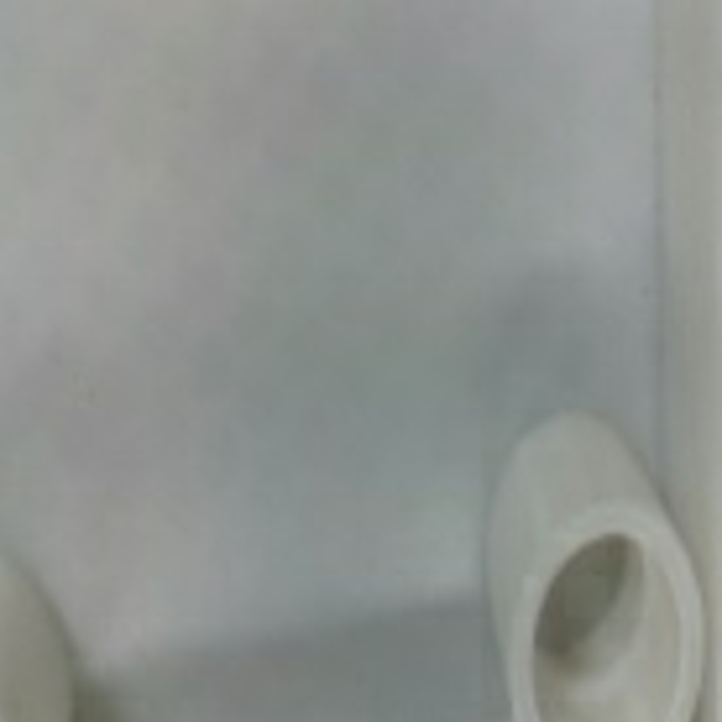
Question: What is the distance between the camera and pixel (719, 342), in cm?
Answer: 14.4

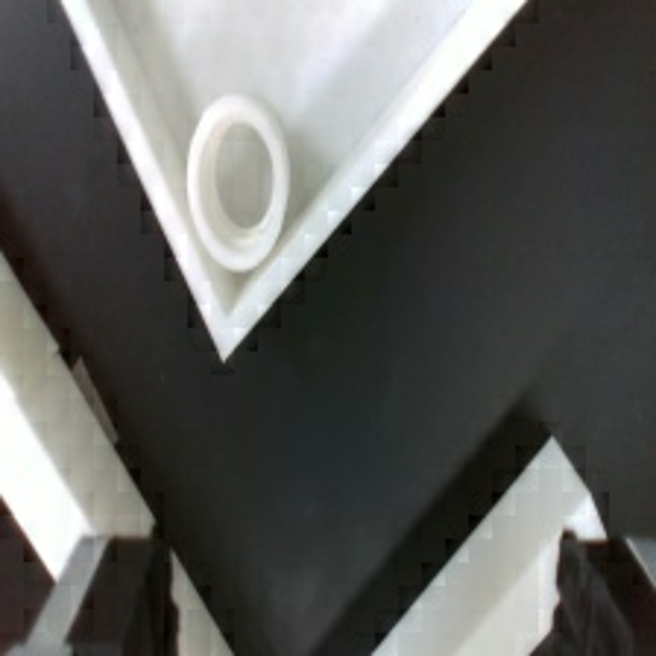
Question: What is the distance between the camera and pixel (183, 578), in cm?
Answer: 19.8

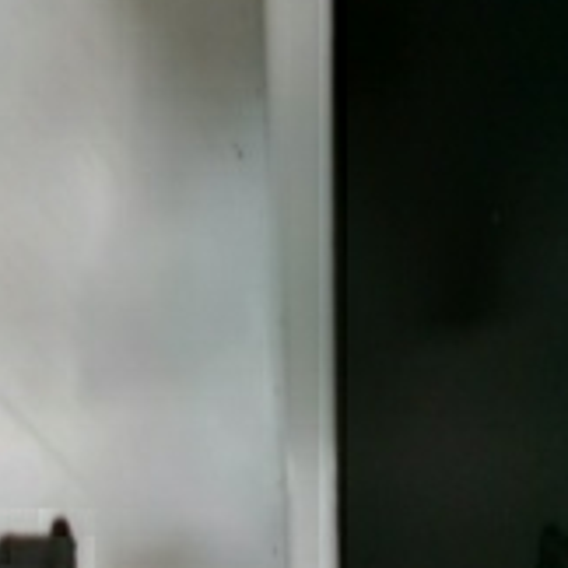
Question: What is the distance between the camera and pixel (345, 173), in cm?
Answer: 8.4

